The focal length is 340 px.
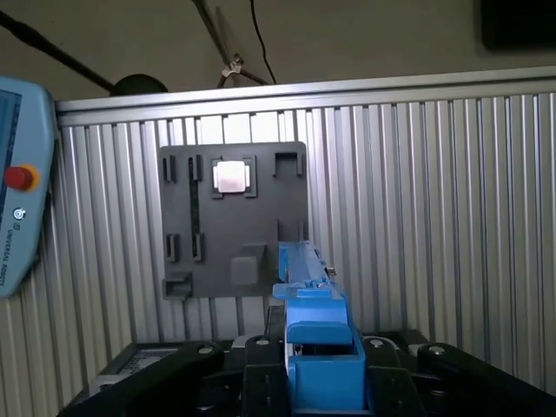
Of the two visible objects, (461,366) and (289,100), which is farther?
(289,100)

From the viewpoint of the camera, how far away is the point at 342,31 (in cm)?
127.1

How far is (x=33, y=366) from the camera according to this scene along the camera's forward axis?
19.71 inches

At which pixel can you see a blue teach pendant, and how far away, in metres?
(17,217), 0.451 metres

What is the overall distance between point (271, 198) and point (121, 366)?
294 millimetres

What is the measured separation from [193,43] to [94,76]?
1.440 feet

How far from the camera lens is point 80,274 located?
0.49 m

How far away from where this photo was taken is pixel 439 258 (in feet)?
1.60

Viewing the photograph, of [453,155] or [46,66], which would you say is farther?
[46,66]

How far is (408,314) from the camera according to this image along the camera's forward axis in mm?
492

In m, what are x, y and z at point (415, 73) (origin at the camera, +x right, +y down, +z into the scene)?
(0.516, -0.520, 1.282)

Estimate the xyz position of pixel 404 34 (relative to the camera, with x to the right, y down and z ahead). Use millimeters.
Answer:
(471, -665, 1273)

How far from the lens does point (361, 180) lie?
48.2cm

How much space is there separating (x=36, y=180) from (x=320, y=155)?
0.38m

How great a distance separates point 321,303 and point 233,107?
419mm

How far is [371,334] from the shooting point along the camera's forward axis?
48.8 cm

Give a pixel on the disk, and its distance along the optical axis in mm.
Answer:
(303,268), 153 mm

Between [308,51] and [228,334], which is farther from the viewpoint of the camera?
[308,51]

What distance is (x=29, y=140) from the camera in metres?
0.44
